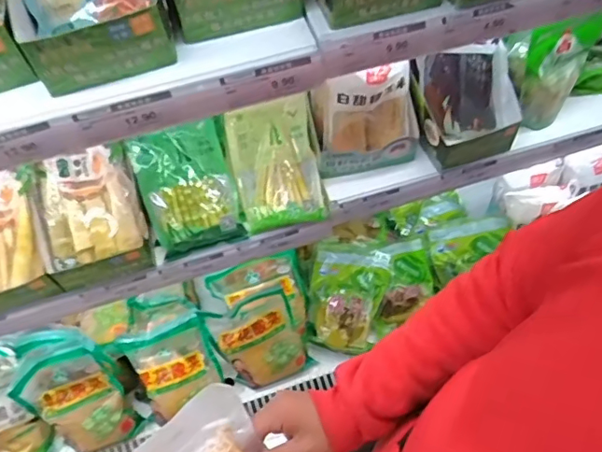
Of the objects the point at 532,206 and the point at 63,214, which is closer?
the point at 63,214

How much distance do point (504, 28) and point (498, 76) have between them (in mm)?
225

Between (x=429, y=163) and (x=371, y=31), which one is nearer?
(x=371, y=31)

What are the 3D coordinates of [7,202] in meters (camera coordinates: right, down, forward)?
(-0.412, -0.033, 0.783)

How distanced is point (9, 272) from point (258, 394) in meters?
0.490

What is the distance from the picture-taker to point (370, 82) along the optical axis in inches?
28.16

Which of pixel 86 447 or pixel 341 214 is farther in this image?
pixel 86 447

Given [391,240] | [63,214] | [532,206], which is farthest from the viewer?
[391,240]

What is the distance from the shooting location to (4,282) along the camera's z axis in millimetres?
798

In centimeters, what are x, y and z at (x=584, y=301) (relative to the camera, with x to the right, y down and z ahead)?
(15.9, 4.2, 29.5)

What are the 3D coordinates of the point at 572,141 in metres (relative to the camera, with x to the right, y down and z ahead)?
(0.446, -0.139, 0.868)

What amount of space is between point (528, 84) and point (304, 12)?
1.303 feet

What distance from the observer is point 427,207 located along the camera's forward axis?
3.593 ft

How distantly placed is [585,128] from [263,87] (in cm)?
56.7

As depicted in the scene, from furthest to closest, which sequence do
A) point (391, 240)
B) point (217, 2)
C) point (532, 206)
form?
point (391, 240), point (532, 206), point (217, 2)

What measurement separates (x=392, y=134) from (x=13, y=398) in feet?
2.558

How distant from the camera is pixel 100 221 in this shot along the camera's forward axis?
2.612 ft

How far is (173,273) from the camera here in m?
0.838

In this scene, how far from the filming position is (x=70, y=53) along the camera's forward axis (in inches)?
20.94

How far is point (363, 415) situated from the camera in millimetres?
511

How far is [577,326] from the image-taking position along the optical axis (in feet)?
0.964

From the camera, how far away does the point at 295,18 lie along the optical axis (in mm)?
614

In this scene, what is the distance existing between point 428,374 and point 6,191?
0.628m
